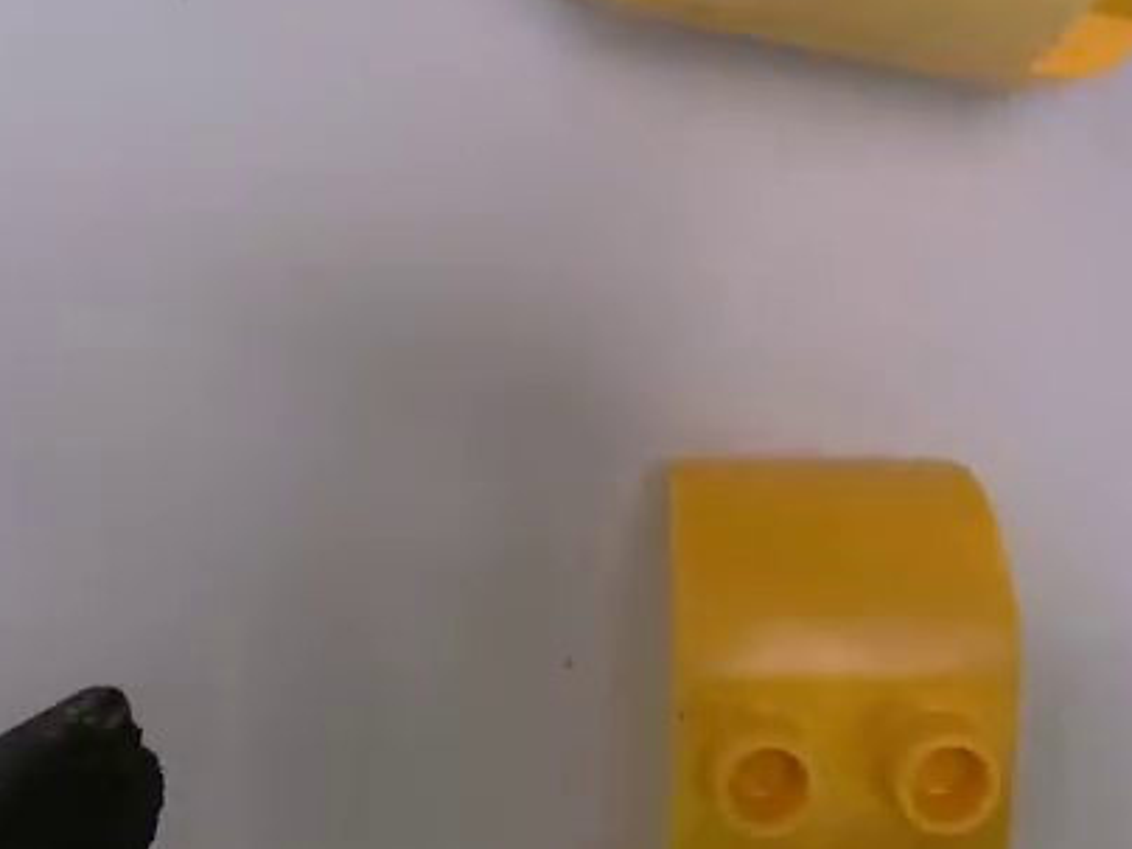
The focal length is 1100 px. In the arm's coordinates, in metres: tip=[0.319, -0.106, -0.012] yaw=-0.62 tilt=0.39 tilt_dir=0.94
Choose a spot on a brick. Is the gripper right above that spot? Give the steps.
Brick: at (844, 643)
Spot straight below the gripper: (668, 755)
Gap right in the picture ≈ 0.016 m
Gap up in the picture ≈ 0.009 m
Picture right, in the arm's axes = (cos(yaw), sin(yaw)) = (cos(-0.62), sin(-0.62)) = (0.814, -0.581)
Picture up, in the arm's axes = (-sin(yaw), cos(yaw)) = (0.581, 0.814)
Move = gap right × picture right + gap up × picture up = 0.016 × (0.814, -0.581) + 0.009 × (0.581, 0.814) = (0.018, -0.002) m
Goal = tip + move = (0.319, -0.106) + (0.018, -0.002) = (0.337, -0.108) m
Length of the move = √(0.018² + (-0.002)²) = 0.018 m
Lined up (within 0.02 m)? 0.018 < 0.02, so yes
